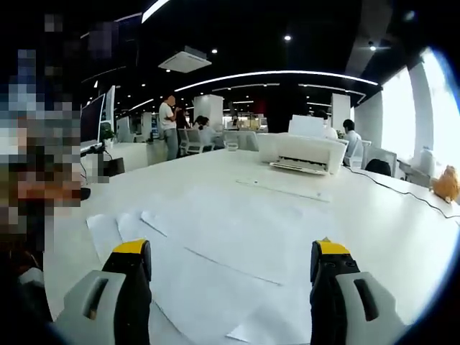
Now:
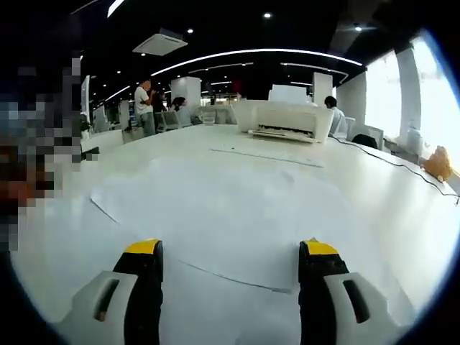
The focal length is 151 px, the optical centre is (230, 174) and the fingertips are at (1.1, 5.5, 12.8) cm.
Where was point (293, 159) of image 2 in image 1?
[306, 193]
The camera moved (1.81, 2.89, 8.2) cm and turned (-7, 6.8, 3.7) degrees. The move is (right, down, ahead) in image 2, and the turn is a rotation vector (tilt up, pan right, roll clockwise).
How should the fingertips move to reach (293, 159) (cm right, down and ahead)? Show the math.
In image 1: (306, 193)
Lens distortion: too large to triangulate
Depth by eye ≈ 33.0 cm
Right of the camera ≈ 14.7 cm
Down from the camera ≈ -3.5 cm
Offset = (right, down, depth) - fingertips = (14.7, -3.5, 33.0) - (1.1, 5.5, 12.8) = (13.6, -9.0, 20.2) cm
If I closed now, would that point be between the fingertips? no
